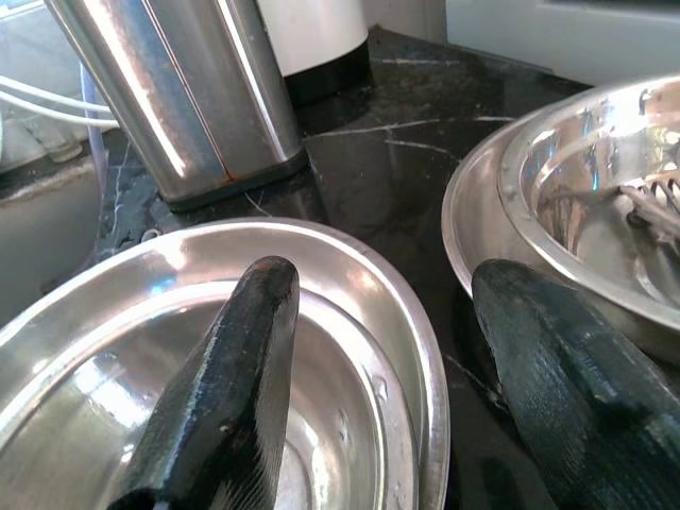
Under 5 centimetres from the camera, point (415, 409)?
No.
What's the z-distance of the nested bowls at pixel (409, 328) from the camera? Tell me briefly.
12.4 centimetres from the camera.
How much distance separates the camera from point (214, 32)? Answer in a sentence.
It's 23.3 centimetres away.
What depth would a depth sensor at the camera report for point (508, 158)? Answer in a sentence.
It's roughly 15.6 centimetres from the lens.
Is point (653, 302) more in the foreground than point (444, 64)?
Yes.
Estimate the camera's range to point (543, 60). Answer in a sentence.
That's 37.0 centimetres.
